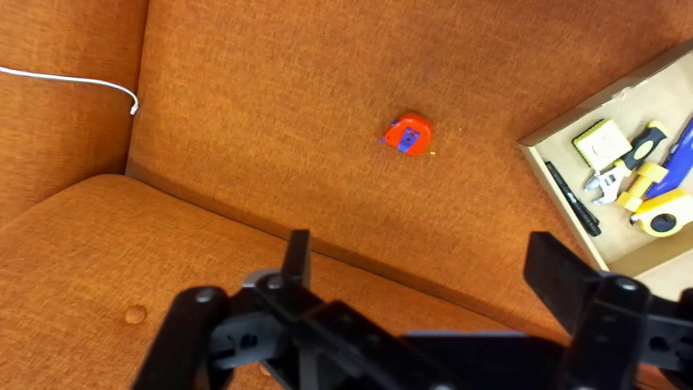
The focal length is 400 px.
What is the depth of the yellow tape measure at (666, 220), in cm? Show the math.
Actual size ≈ 5.6 cm
Opposite edges: (657, 196), (672, 234)
Size in the image = √((672 - 657)² + (234 - 196)²) = 41 px
Distance from the camera = focal length × actual size / size in the image = 400 × 5.6 / 41 = 54.6 cm
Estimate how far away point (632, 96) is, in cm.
54.0
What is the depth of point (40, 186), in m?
0.58
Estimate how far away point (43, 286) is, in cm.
46.2
